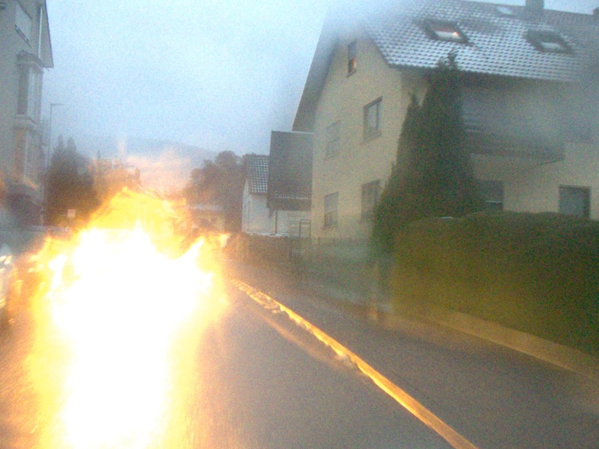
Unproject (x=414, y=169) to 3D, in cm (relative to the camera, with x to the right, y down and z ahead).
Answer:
(308, -142, 2301)

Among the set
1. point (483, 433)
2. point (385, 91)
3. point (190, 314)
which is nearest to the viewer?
point (483, 433)

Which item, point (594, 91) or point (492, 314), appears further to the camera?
point (594, 91)

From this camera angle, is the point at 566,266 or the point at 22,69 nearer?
the point at 566,266

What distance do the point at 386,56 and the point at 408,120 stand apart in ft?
16.1

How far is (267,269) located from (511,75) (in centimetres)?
1159

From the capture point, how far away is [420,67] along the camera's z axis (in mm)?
27553

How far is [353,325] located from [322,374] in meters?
4.22

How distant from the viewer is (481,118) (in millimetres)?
29090

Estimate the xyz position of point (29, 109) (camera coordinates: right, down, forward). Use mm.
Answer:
(-12399, -5039, 37959)

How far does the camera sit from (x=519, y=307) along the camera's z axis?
11174 millimetres

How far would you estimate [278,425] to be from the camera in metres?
7.02

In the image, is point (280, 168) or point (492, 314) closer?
point (492, 314)

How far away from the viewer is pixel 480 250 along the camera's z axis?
1266 centimetres

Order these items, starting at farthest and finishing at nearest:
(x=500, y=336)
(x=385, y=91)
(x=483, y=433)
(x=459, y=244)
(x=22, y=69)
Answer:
(x=22, y=69) → (x=385, y=91) → (x=459, y=244) → (x=500, y=336) → (x=483, y=433)

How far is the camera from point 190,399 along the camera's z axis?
7.70 metres

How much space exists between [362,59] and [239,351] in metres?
22.6

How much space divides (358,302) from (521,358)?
304 inches

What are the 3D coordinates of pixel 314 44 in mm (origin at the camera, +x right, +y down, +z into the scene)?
(636, -7128, 35003)

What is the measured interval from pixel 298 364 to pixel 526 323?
322 centimetres

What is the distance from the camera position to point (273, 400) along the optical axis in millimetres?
7773

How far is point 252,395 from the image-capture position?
805cm

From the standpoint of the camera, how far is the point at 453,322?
14.0 m
